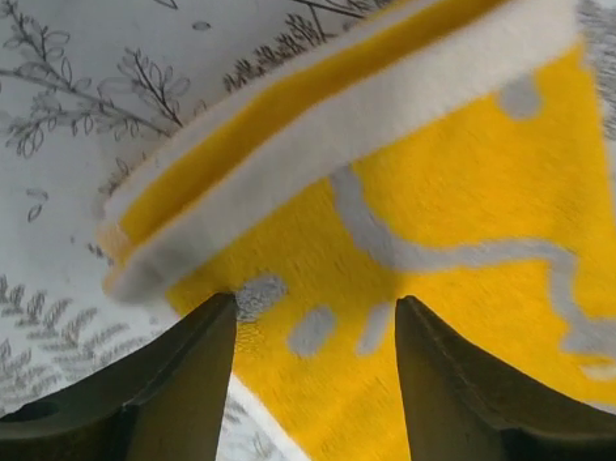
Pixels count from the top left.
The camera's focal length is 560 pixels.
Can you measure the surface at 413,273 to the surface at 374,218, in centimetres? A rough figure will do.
2 cm

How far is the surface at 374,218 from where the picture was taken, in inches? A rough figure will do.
6 in

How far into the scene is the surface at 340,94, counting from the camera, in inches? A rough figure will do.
5 in

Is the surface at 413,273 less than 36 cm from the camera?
yes

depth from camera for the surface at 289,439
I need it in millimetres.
182 mm

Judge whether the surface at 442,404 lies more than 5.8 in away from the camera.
no

